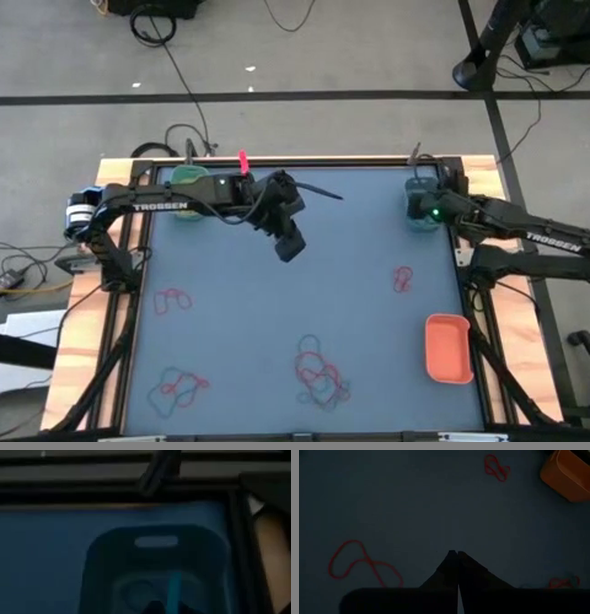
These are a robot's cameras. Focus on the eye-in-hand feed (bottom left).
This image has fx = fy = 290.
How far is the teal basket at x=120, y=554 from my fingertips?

13.6 centimetres, roughly.

